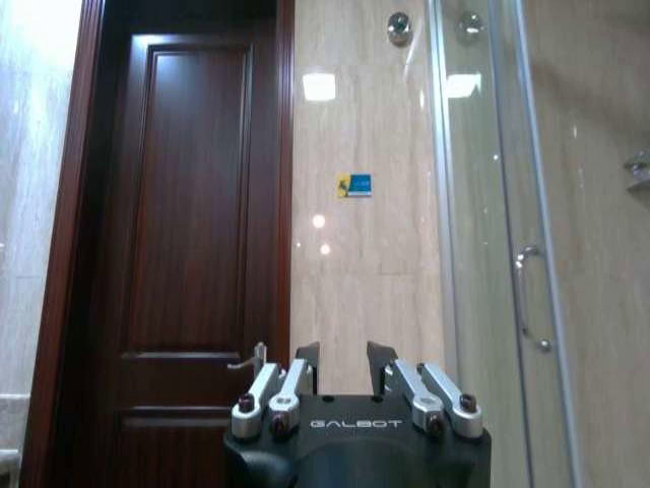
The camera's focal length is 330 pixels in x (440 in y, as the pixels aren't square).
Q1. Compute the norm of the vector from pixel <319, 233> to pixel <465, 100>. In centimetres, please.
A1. Estimated: 63.6 centimetres.

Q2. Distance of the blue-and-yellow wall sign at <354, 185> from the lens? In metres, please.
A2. 1.160 metres.

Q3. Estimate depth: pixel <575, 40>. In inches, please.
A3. It's roughly 48.9 inches from the lens.

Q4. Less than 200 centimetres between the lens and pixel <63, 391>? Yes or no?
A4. Yes.

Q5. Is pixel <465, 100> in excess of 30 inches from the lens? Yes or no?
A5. Yes.

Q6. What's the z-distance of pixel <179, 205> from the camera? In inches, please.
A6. It's roughly 49.5 inches from the lens.

